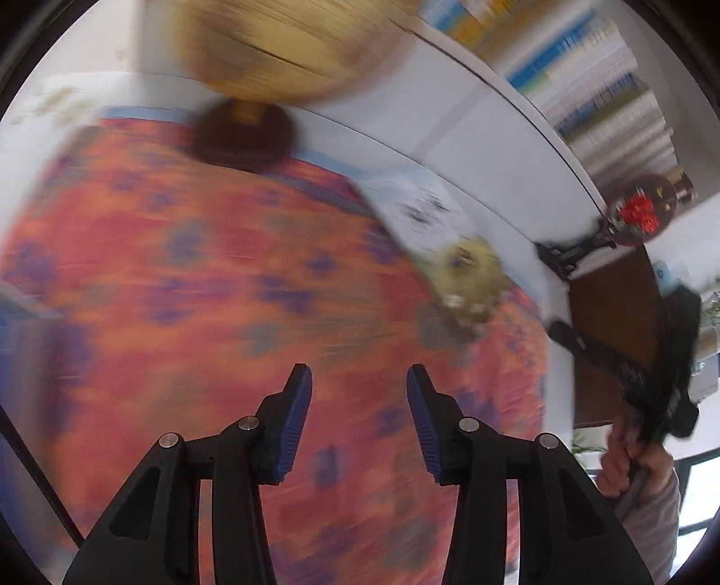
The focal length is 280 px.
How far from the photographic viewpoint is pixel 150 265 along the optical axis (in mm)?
166

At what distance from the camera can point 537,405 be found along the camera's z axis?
31.5cm

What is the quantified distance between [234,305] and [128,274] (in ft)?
0.305

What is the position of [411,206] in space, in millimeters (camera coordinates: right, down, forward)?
(64, -111, 307)

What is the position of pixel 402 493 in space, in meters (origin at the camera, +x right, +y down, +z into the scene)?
(0.040, 0.171, 0.200)

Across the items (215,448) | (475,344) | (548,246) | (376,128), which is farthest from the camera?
(548,246)

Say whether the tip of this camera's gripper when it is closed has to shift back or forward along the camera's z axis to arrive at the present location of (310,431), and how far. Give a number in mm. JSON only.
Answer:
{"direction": "forward", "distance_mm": 57}

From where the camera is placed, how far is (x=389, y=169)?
32.9cm

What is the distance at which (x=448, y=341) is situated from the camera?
0.272 m

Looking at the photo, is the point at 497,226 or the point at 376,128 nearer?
the point at 376,128

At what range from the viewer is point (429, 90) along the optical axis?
275 millimetres

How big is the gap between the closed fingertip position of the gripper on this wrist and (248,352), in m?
0.096

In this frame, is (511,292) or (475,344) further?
(511,292)

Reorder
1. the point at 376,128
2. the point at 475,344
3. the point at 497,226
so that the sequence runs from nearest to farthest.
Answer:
the point at 475,344 < the point at 376,128 < the point at 497,226

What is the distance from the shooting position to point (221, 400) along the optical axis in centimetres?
16.7

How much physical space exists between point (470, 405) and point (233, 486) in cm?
26.5

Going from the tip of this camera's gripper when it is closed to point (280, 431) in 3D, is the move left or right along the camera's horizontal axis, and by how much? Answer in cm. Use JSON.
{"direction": "left", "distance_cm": 2.3}

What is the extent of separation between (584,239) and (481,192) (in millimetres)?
278

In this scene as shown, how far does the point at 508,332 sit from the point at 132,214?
0.432m

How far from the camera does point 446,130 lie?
1.074 ft

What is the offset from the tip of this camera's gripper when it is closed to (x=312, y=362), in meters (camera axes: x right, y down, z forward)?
(-0.034, 0.012, 0.075)

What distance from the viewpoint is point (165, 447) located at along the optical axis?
0.197 feet

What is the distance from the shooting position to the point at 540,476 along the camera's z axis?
5.2cm

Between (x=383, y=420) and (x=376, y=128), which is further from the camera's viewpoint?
(x=376, y=128)

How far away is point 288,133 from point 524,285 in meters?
0.401

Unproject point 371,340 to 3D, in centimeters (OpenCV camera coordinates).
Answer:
(1.2, 3.4, 23.4)

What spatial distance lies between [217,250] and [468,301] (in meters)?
0.257
